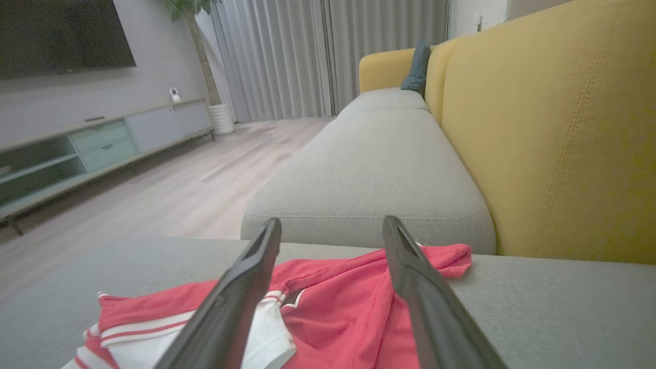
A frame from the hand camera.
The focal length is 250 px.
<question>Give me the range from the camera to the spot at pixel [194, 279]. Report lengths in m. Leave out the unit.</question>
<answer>0.3</answer>
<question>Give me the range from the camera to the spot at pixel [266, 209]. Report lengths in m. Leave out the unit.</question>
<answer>0.6</answer>
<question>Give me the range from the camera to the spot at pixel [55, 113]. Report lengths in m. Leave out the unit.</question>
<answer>1.8</answer>
